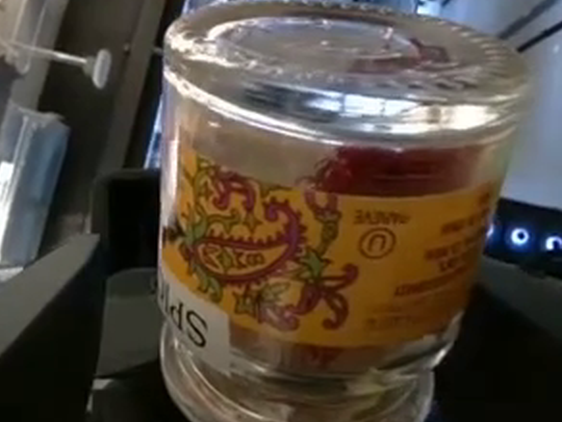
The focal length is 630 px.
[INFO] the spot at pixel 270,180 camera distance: 7 cm
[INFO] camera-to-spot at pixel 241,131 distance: 6 cm
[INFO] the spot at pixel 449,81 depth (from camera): 7 cm
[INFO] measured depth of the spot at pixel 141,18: 376 cm
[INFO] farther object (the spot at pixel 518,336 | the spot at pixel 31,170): the spot at pixel 31,170
